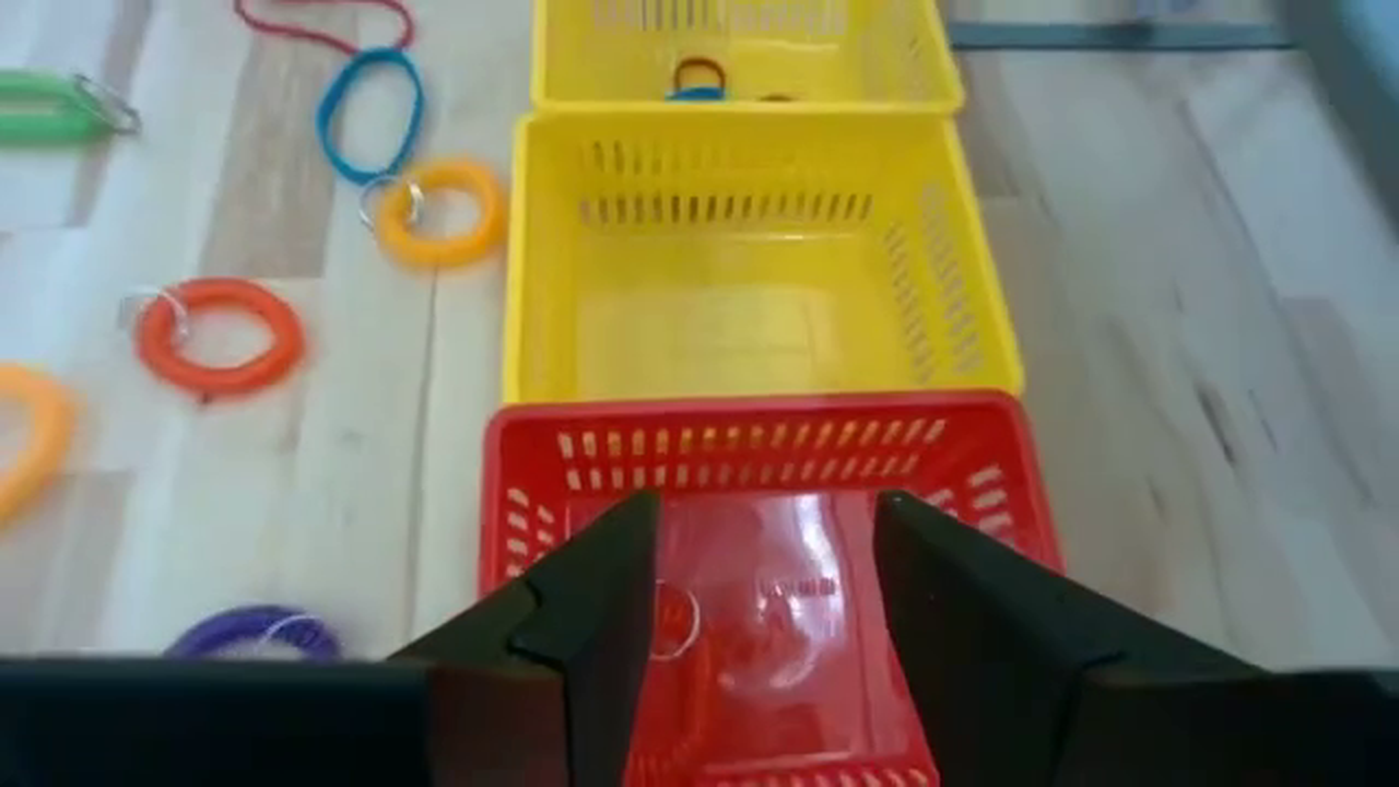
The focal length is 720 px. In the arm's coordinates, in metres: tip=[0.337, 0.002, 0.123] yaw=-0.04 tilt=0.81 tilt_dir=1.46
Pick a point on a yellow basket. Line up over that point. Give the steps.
Yellow basket: at (750, 259)
Where the gripper would land: (705, 631)
Error right in the image ≈ 0.019 m
Error up in the image ≈ 0.145 m
Image right, in the arm's axes = (cos(yaw), sin(yaw)) = (cos(-0.04), sin(-0.04)) = (0.999, -0.040)
Image up, in the arm's axes = (-sin(yaw), cos(yaw)) = (0.040, 0.999)
Move = error right × image right + error up × image up = 0.019 × (0.999, -0.040) + 0.145 × (0.040, 0.999) = (0.025, 0.144) m
Target = tip + move = (0.337, 0.002) + (0.025, 0.144) = (0.362, 0.146) m
Length of the move = √(0.025² + 0.144²) = 0.146 m
Already lined up (within 0.02 m)? 0.146 ≥ 0.02, so no
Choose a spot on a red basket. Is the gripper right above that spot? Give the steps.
Red basket: at (774, 691)
Where the gripper would land: (705, 631)
Error right in the image ≈ 0.023 m
Error up in the image ≈ -0.017 m
Image right, in the arm's axes = (cos(yaw), sin(yaw)) = (cos(-0.04), sin(-0.04)) = (0.999, -0.040)
Image up, in the arm's axes = (-sin(yaw), cos(yaw)) = (0.040, 0.999)
Move = error right × image right + error up × image up = 0.023 × (0.999, -0.040) + (-0.017) × (0.040, 0.999) = (0.022, -0.018) m
Target = tip + move = (0.337, 0.002) + (0.022, -0.018) = (0.359, -0.016) m
Length of the move = √(0.022² + (-0.018)²) = 0.028 m
Lined up (within 0.02 m)? 0.028 ≥ 0.02, so no
